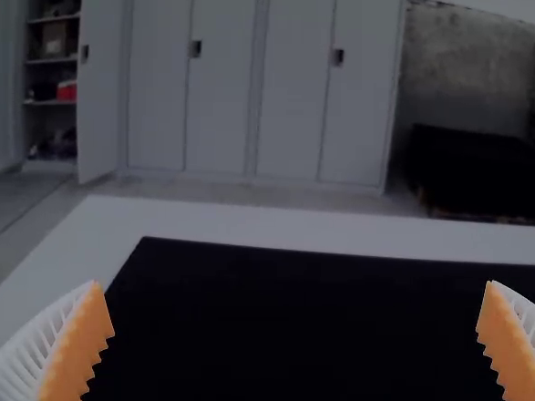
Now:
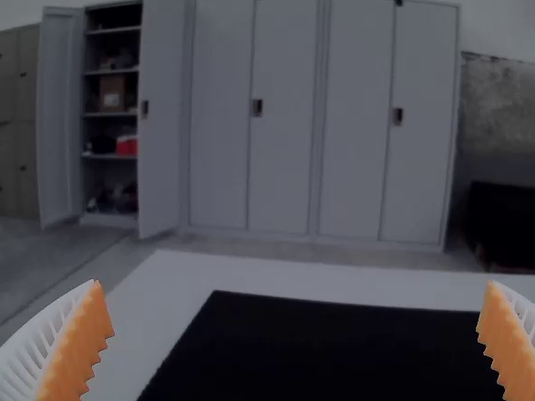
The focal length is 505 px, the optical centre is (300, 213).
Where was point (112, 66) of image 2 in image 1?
[55, 14]
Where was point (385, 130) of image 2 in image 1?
[324, 72]
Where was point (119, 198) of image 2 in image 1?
[60, 144]
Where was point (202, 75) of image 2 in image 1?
[143, 18]
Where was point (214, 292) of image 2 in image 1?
[143, 238]
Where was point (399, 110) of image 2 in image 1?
[340, 51]
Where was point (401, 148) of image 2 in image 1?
[341, 89]
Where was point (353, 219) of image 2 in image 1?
[291, 159]
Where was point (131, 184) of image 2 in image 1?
[71, 130]
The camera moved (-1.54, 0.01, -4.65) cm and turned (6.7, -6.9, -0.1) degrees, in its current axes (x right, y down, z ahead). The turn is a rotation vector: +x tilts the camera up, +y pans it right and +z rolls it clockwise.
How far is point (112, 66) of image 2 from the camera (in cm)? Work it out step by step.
Match in image 1: (55, 14)
Lens distortion: too large to triangulate
Depth ~ 369.1 cm
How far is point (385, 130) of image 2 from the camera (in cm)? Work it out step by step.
Match in image 1: (324, 72)
Lens distortion: small
Without the rotation = (324, 72) rotated by (-6.7, 6.9, 0.1) degrees = (384, 133)
Parallax in y = 133 - 130 = 3 px, too small to triangulate
Depth ~ 341.8 cm
